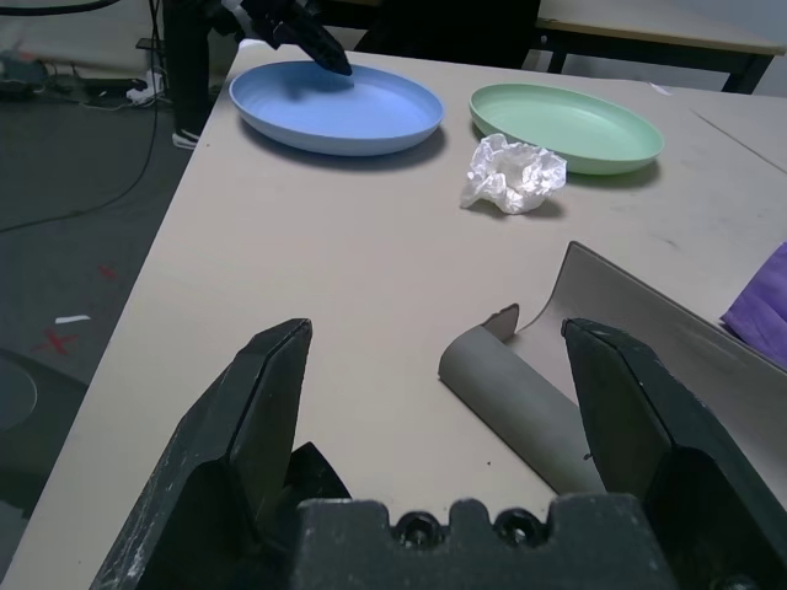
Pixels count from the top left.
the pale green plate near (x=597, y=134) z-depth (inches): 20.1
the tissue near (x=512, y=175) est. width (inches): 2.5
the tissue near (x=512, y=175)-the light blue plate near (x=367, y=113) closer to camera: tissue
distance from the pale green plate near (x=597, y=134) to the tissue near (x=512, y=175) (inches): 8.1
